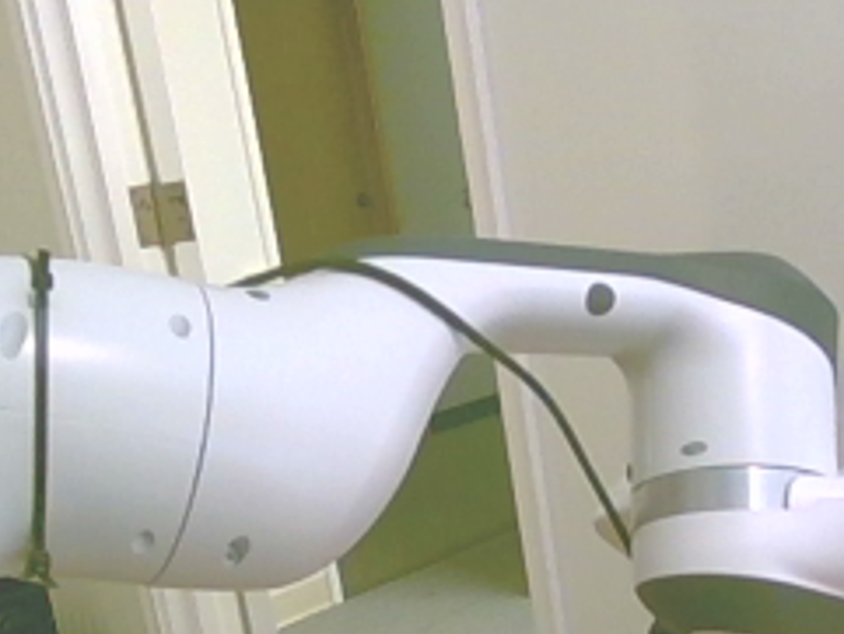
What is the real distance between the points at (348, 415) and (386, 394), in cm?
2.0
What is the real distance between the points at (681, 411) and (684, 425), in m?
0.007
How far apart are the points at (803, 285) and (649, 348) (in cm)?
7.5
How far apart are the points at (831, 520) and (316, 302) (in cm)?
23.4
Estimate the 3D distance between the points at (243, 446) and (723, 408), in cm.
22.9
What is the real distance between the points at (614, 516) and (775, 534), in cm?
19.9
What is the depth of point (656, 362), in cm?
61.3
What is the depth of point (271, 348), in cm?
45.3
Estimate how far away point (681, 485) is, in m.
0.59
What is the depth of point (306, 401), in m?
0.45
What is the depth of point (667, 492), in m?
0.60
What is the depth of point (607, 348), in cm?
61.3
